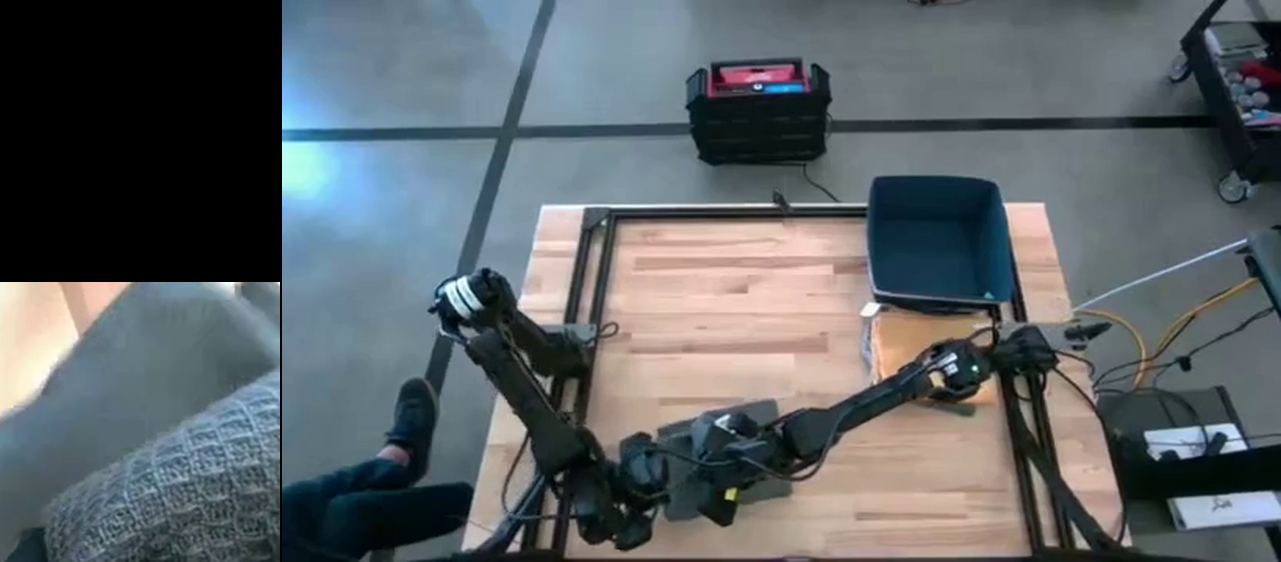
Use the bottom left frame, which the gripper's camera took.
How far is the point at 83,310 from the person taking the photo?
0.759 feet

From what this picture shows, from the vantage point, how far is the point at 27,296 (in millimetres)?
242

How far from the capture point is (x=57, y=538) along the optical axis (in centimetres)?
8.2

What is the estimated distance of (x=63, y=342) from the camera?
0.225m

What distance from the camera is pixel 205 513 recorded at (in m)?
0.080
